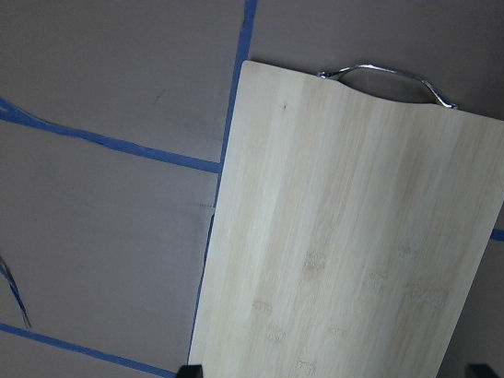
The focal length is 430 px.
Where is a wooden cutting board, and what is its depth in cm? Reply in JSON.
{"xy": [359, 205], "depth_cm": 37.7}
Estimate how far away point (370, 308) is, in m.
0.401
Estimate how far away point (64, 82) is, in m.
0.394
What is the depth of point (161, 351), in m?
0.459
